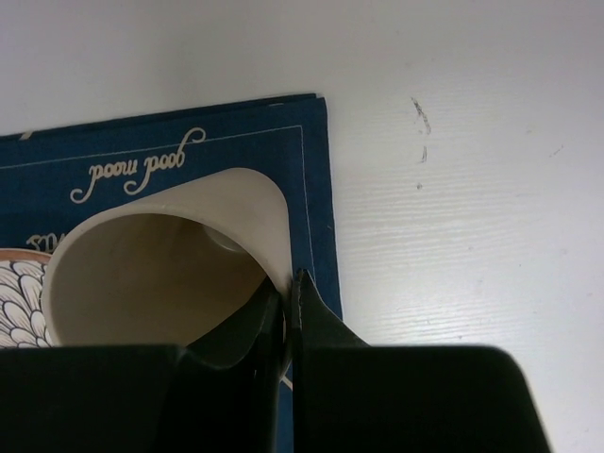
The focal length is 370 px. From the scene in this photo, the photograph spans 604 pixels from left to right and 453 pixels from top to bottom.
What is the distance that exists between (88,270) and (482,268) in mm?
258

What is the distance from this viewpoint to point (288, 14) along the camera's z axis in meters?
0.25

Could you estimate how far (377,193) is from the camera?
272 millimetres

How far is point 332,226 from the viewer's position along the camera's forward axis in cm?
27.6

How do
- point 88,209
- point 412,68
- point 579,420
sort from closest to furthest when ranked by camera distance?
1. point 412,68
2. point 88,209
3. point 579,420

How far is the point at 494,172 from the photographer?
266mm

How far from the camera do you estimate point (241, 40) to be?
255 millimetres

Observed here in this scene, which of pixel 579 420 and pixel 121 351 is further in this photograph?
pixel 579 420

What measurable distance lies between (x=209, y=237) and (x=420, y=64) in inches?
7.23

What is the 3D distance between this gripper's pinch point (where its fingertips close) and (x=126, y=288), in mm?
72

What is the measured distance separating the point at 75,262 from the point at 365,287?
0.20 meters

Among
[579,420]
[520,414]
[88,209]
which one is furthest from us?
[579,420]

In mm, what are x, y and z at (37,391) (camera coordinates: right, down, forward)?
(-23, 14, 31)

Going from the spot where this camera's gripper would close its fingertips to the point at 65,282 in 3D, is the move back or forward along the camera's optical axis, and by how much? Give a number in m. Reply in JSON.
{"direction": "back", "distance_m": 0.022}

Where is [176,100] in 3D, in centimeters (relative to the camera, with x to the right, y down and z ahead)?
(-9.1, -9.2, 26.4)

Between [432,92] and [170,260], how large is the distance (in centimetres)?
20.4

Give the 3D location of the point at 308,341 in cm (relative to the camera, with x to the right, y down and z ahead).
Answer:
(0.1, 2.3, 7.8)

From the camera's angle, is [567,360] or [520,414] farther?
[567,360]

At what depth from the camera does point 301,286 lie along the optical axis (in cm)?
11.9

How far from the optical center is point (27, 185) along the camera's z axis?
279 millimetres

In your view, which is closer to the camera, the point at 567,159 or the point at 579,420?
the point at 567,159

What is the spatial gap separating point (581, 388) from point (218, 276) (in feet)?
0.99

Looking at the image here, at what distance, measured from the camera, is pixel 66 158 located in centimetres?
27.4

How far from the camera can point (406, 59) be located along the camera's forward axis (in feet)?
0.83

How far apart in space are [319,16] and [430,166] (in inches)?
5.07

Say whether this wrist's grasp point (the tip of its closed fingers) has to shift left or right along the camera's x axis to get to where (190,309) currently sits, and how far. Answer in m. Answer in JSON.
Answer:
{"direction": "left", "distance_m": 0.049}

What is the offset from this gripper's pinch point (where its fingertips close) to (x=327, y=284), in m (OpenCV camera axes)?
(0.023, 0.023, 0.136)
